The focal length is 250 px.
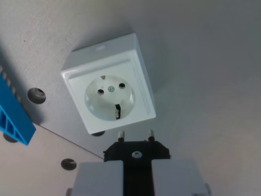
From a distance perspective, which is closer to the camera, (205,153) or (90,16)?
(90,16)

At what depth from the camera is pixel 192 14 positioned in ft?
0.70

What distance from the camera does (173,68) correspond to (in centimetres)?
23.6

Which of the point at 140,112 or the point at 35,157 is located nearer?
the point at 140,112

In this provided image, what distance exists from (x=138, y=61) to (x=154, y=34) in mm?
49

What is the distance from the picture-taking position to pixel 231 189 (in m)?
0.31

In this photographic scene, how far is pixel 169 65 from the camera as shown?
0.23m

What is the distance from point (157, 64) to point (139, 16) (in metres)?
0.04

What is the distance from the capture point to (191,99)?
251 millimetres

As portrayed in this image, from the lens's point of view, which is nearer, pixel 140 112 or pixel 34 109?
pixel 140 112

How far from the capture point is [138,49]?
0.20m

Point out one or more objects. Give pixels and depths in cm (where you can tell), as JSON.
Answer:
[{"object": "grey table", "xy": [212, 61], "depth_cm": 23.3}, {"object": "black plug", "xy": [136, 152]}]

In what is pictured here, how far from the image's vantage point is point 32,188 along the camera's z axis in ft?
1.00

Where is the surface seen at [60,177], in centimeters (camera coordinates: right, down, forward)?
(-8.3, 8.9, 29.7)

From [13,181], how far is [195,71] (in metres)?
0.24

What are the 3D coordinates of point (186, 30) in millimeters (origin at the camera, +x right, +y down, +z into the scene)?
(46, -60, 220)

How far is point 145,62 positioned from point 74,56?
0.208ft

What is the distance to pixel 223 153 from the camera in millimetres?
283
